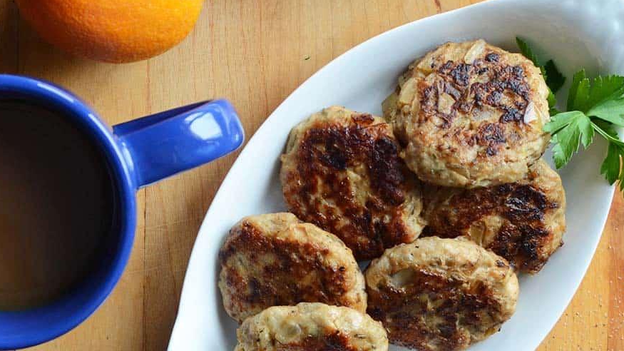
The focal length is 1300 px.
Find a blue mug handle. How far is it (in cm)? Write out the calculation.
Pixel: (180, 139)
Endpoints: (129, 153), (240, 122)
Size in the image = sqrt((240 - 129)^2 + (153 - 122)^2) = 115 px
Actual size ≈ 4.0 cm
Depth = focal length * actual size / size in the image = 1300 * 4.0 / 115 = 45.2 cm
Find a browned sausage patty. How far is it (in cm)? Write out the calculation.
Pixel: (469, 115)
Endpoints: (386, 116), (548, 115)
Size in the image = sqrt((548 - 386)^2 + (116 - 115)^2) = 162 px
Actual size ≈ 6.4 cm
Depth = focal length * actual size / size in the image = 1300 * 6.4 / 162 = 51.4 cm
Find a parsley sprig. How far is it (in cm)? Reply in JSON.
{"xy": [599, 118], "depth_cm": 51.8}
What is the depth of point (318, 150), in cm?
52.0
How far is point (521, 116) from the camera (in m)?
0.51
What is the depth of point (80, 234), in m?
0.48
